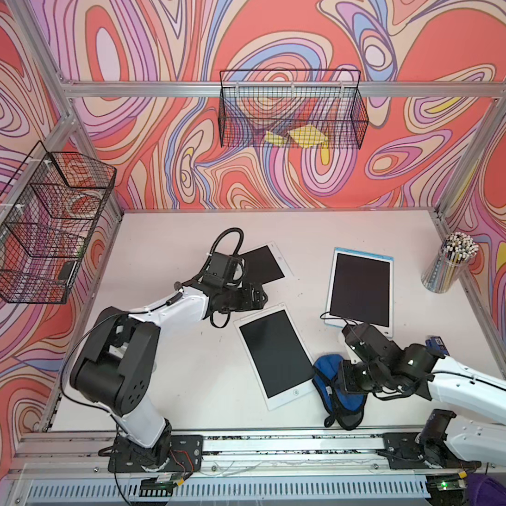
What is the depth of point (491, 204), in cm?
100.6
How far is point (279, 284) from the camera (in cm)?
103.5
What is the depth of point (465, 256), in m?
0.881
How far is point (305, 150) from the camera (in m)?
1.093
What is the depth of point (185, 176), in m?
1.155
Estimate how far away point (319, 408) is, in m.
0.805
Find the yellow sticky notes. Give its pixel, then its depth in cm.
(305, 135), 92.7 cm
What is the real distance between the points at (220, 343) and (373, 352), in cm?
43.3
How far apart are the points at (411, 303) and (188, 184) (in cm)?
81.7
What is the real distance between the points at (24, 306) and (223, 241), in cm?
49.4
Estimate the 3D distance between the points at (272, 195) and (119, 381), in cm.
87.6
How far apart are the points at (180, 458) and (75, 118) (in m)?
0.912
